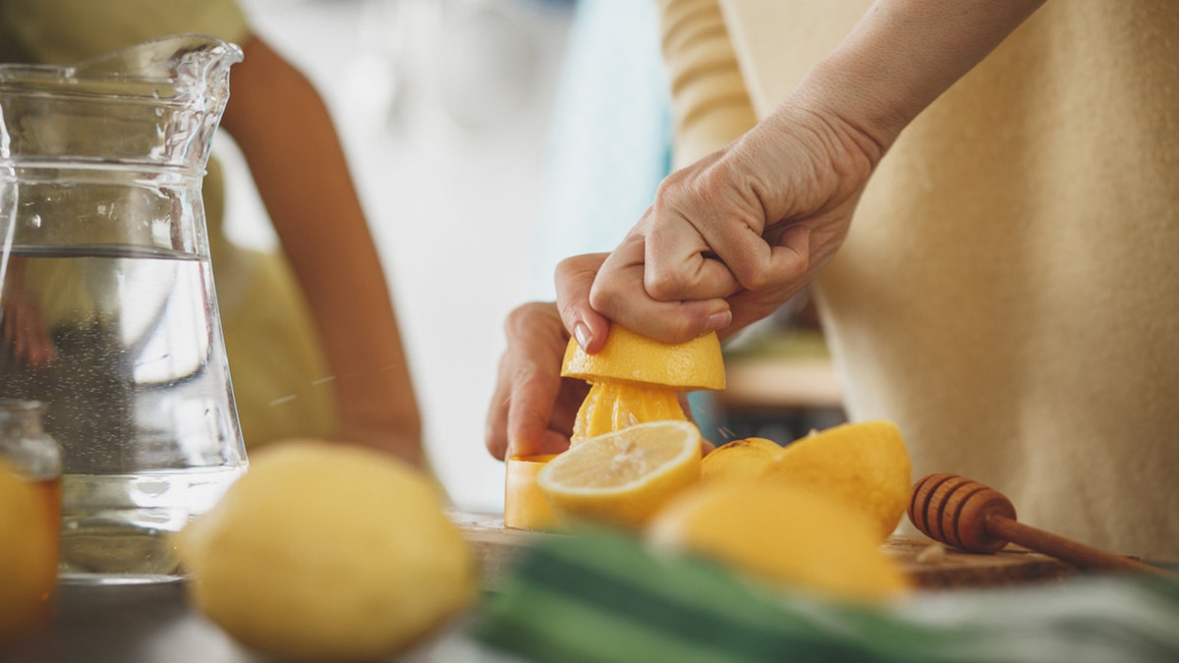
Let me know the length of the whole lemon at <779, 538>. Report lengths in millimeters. It's about 80 mm long.
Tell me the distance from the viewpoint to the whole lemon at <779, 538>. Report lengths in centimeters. Close to 49.9 cm.
